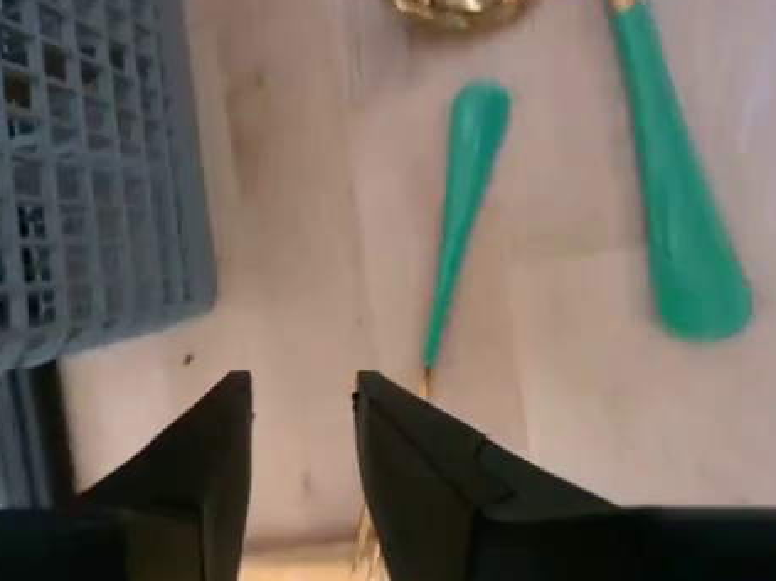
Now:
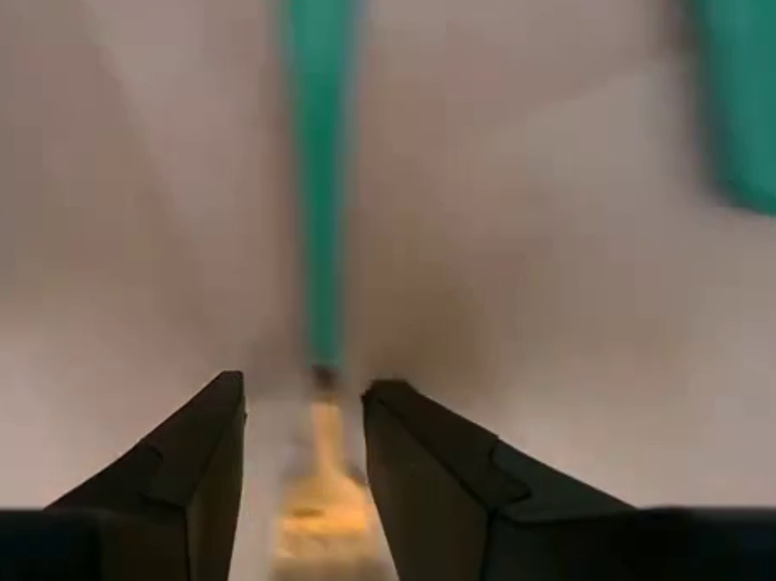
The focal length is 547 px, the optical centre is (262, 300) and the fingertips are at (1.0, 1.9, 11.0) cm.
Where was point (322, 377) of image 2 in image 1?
[423, 376]
